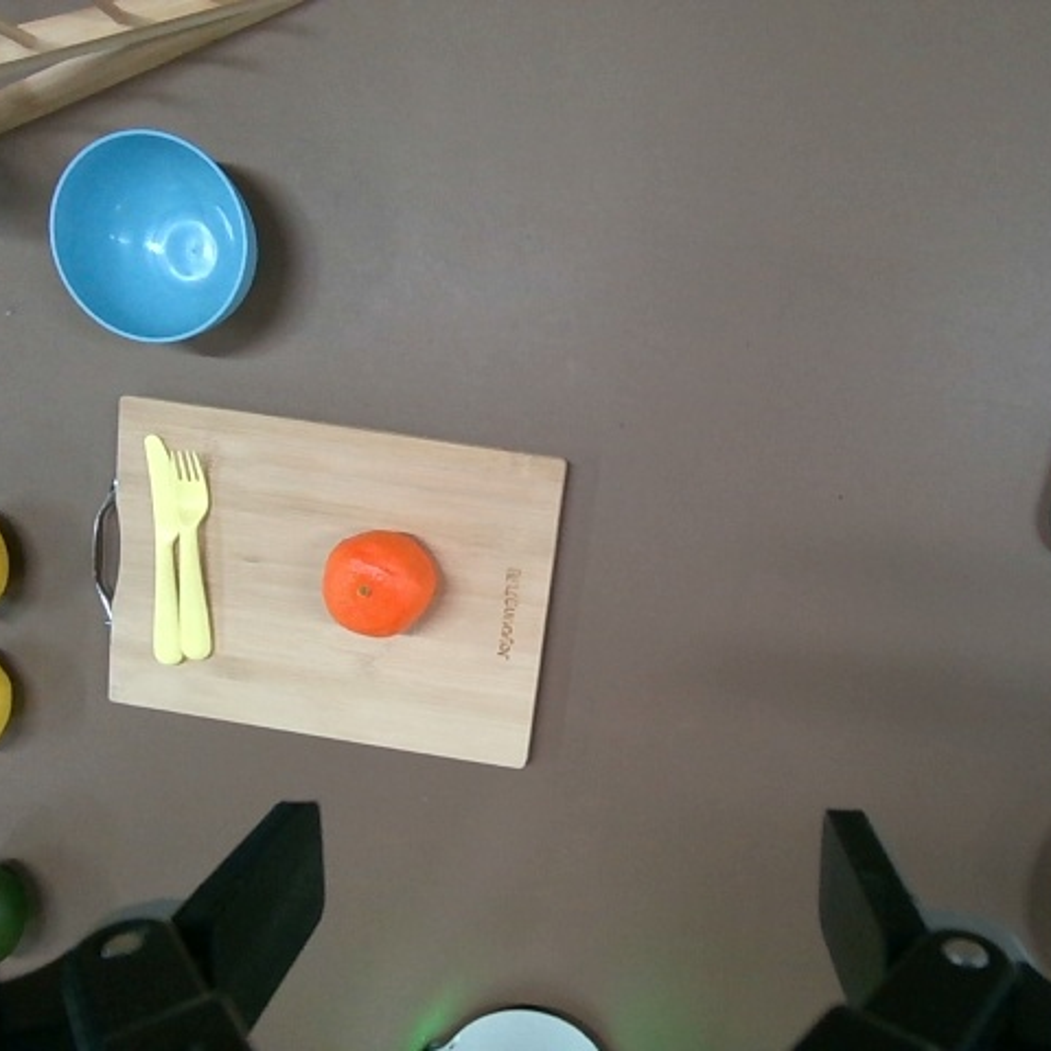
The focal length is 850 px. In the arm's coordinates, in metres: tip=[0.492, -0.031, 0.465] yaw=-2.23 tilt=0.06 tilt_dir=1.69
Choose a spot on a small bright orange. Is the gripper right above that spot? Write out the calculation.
Small bright orange: pixel (379, 574)
Where the gripper would land: (638, 538)
Error right in the picture ~ -0.174 m
Error up in the picture ~ -0.014 m
Picture right, in the arm's axes = (cos(yaw), sin(yaw)) = (cos(-2.23), sin(-2.23)) = (-0.612, -0.790)
Picture up, in the arm's axes = (-sin(yaw), cos(yaw)) = (0.790, -0.612)
Move = error right * picture right + error up * picture up = -0.174 * (-0.612, -0.790) + (-0.014) * (0.790, -0.612) = (0.095, 0.146) m
Goal = tip + move = (0.492, -0.031) + (0.095, 0.146) = (0.587, 0.115) m
Distance to move = sqrt(0.095**2 + 0.146**2) = 0.174 m
Lined up (within 0.02 m)? 0.174 >= 0.02, so no
